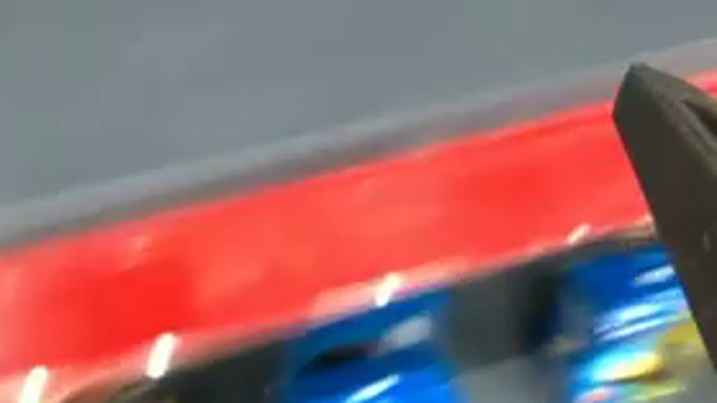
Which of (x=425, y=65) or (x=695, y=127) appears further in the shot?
(x=425, y=65)

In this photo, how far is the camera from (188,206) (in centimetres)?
22.0

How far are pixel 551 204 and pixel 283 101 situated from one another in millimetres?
84

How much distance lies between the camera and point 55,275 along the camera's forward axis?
0.693 ft

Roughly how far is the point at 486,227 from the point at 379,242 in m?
0.032

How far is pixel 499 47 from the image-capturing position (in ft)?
0.846

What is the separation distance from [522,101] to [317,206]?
6.6 centimetres

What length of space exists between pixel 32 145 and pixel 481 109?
0.127m

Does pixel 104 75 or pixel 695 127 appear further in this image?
pixel 104 75

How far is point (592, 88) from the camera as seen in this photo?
25.4 cm

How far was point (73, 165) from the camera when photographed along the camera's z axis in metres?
0.219

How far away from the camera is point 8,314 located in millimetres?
209

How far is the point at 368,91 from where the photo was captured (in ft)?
0.799

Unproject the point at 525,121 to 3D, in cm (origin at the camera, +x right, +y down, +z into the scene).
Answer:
(4.6, -2.3, 24.7)

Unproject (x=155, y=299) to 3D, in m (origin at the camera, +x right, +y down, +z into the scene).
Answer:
(-0.055, 0.026, 0.223)

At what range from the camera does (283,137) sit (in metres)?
0.231

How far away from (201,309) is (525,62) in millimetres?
118

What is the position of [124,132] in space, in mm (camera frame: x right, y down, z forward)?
(-65, -19, 228)

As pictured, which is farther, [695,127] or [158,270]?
[158,270]

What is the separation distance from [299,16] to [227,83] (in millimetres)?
36

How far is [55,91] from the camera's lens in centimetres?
23.5
